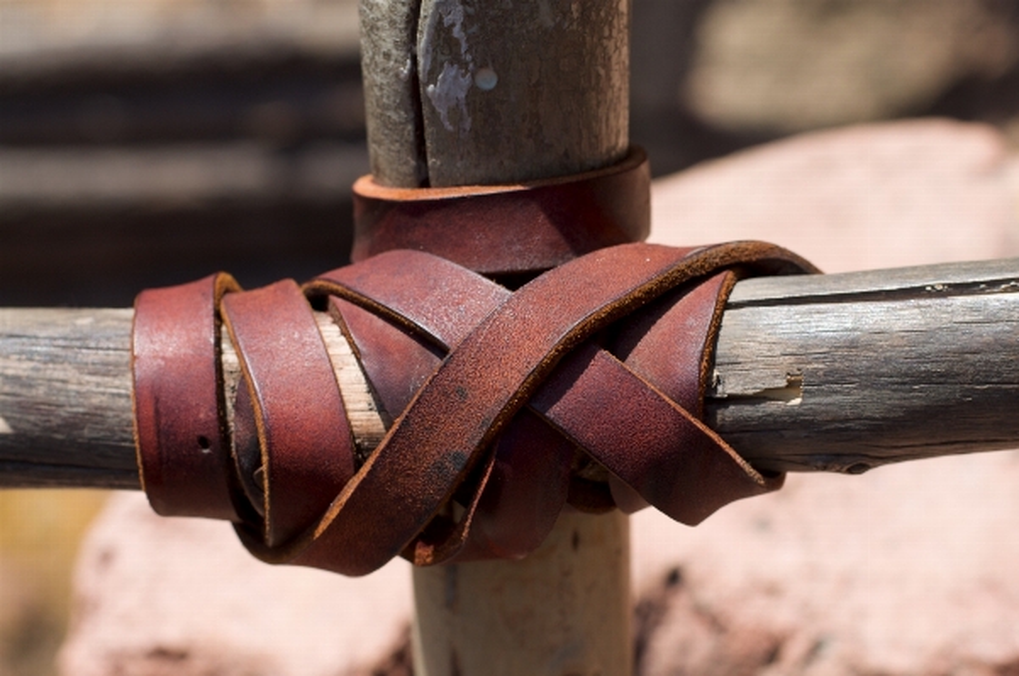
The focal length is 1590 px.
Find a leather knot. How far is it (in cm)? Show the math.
Position in the image: (450, 400)
Edges: (139, 431), (811, 268)
Size in the image = √((811 - 139)² + (431 - 268)²) = 691 px
True size ≈ 20.0 cm
Depth = focal length × true size / size in the image = 1590 × 20.0 / 691 = 46.0 cm
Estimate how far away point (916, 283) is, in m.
0.459
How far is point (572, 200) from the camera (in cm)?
48.7
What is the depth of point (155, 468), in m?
0.474
